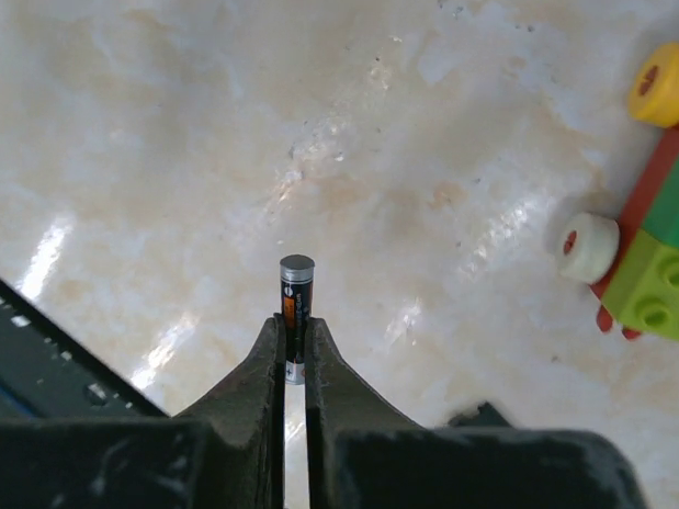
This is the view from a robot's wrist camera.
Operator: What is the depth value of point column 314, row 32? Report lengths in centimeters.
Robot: 20.0 centimeters
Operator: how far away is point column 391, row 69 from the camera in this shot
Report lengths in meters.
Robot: 0.200 meters
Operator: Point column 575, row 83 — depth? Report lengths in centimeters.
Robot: 19.2 centimeters
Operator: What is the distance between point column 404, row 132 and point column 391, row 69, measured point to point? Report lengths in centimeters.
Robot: 2.6 centimeters
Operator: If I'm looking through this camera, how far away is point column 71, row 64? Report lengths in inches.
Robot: 8.7 inches
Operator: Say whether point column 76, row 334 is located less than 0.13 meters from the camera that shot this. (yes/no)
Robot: no
